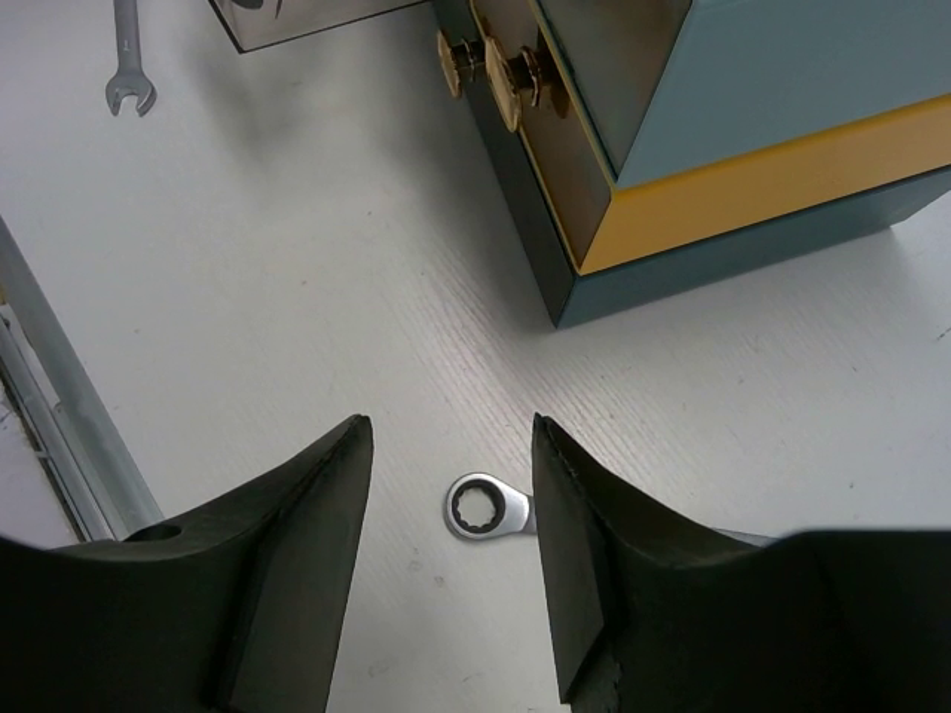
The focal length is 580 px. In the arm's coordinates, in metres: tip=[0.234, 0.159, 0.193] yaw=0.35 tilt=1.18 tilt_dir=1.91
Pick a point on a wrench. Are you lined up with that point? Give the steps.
Wrench: at (130, 80)
Where the gripper would land if it went straight down: (458, 489)
Error right in the picture: about -0.222 m
Error up in the picture: about 0.264 m
Picture right, in the arm's axes = (cos(yaw), sin(yaw)) = (cos(0.35), sin(0.35)) = (0.939, 0.343)
Picture up, in the arm's axes = (-sin(yaw), cos(yaw)) = (-0.343, 0.939)
Move = error right * picture right + error up * picture up = -0.222 * (0.939, 0.343) + 0.264 * (-0.343, 0.939) = (-0.299, 0.172) m
Target = tip + move = (0.234, 0.159) + (-0.299, 0.172) = (-0.065, 0.331) m
Distance to move = sqrt((-0.299)^2 + 0.172^2) = 0.345 m
Lined up (within 0.02 m)? 0.345 >= 0.02, so no
